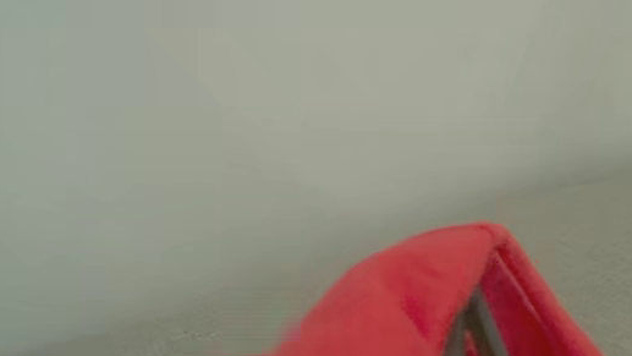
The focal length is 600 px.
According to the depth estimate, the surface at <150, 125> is forty-six centimetres from the camera.
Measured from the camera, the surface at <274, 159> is fifty-one centimetres away.
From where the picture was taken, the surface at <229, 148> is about fifty centimetres away.
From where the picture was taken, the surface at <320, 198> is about fifty-four centimetres away.
